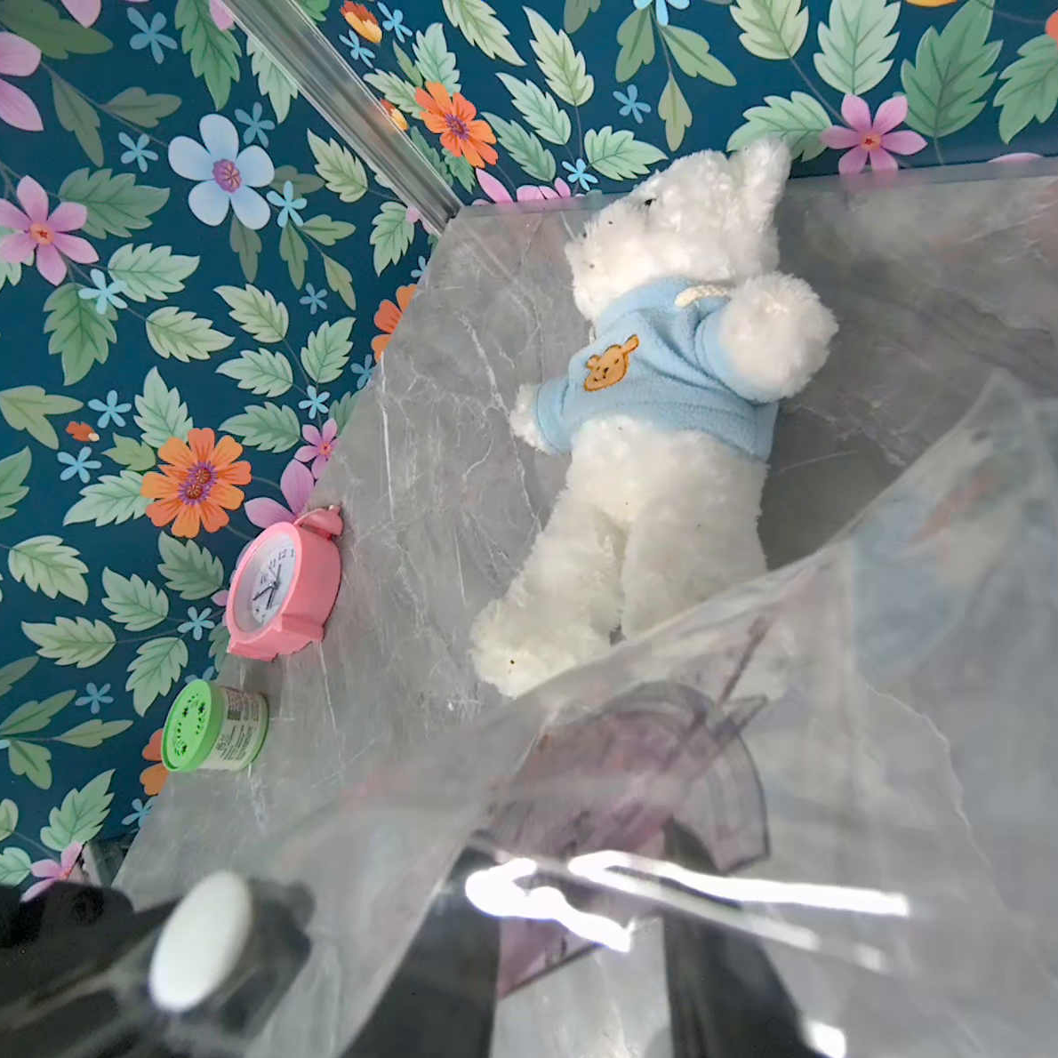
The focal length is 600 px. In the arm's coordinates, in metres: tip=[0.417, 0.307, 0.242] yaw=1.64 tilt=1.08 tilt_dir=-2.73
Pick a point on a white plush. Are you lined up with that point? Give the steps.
White plush: at (647, 539)
Going straight down, the gripper lands at: (842, 876)
Error right in the picture ≈ -0.044 m
Error up in the picture ≈ 0.128 m
Picture right, in the arm's axes = (cos(yaw), sin(yaw)) = (cos(1.64), sin(1.64)) = (-0.069, 0.998)
Picture up, in the arm's axes = (-sin(yaw), cos(yaw)) = (-0.998, -0.069)
Move = error right * picture right + error up * picture up = -0.044 * (-0.069, 0.998) + 0.128 * (-0.998, -0.069) = (-0.125, -0.053) m
New position = tip + move = (0.417, 0.307) + (-0.125, -0.053) = (0.292, 0.254) m
Distance to move = sqrt((-0.125)^2 + (-0.053)^2) = 0.136 m
Lined up (within 0.02 m)? 0.136 >= 0.02, so no
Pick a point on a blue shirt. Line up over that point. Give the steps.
Blue shirt: at (653, 372)
Going straight down, the gripper lands at: (842, 876)
Error right in the picture ≈ -0.027 m
Error up in the picture ≈ 0.203 m
Picture right, in the arm's axes = (cos(yaw), sin(yaw)) = (cos(1.64), sin(1.64)) = (-0.069, 0.998)
Picture up, in the arm's axes = (-sin(yaw), cos(yaw)) = (-0.998, -0.069)
Move = error right * picture right + error up * picture up = -0.027 * (-0.069, 0.998) + 0.203 * (-0.998, -0.069) = (-0.201, -0.041) m
New position = tip + move = (0.417, 0.307) + (-0.201, -0.041) = (0.216, 0.266) m
Distance to move = sqrt((-0.201)^2 + (-0.041)^2) = 0.205 m
Lined up before moving (within 0.02 m)? 0.205 >= 0.02, so no
